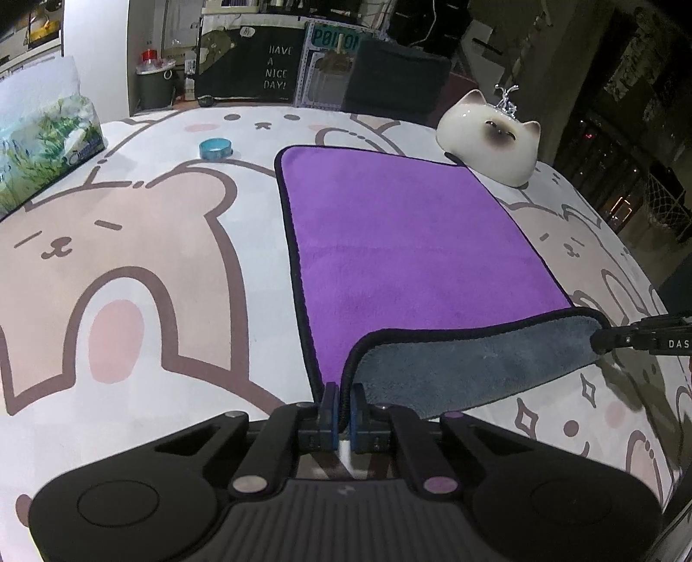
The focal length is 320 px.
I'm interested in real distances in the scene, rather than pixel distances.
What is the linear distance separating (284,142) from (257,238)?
18.8 centimetres

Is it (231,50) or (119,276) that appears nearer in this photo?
(119,276)

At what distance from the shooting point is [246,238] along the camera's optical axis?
0.25m

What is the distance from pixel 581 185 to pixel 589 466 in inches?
127.27

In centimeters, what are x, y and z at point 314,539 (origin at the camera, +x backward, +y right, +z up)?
(-4.5, -0.5, -3.8)

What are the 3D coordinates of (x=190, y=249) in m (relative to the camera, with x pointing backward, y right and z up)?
(-0.230, -0.121, 0.052)

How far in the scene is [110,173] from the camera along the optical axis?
267 mm

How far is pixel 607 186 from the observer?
6.328 ft

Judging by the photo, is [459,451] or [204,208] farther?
[204,208]

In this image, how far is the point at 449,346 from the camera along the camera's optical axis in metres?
0.19

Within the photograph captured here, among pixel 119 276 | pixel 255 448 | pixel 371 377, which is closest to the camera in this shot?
pixel 255 448

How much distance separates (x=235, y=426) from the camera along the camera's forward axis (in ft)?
0.28

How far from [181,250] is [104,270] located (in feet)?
0.22

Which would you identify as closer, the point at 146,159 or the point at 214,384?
the point at 214,384

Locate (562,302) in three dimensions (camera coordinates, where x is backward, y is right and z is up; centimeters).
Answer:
(-30.0, 24.1, 1.5)

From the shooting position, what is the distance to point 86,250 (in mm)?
205

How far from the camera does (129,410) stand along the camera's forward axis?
6.00 inches

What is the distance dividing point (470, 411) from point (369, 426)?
129mm

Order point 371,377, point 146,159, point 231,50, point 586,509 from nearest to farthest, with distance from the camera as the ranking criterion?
1. point 586,509
2. point 371,377
3. point 146,159
4. point 231,50

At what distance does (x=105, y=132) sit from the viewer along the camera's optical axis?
319 mm

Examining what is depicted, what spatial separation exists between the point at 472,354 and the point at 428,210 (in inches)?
7.40

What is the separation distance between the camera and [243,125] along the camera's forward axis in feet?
1.22

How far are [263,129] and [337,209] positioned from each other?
0.659 feet
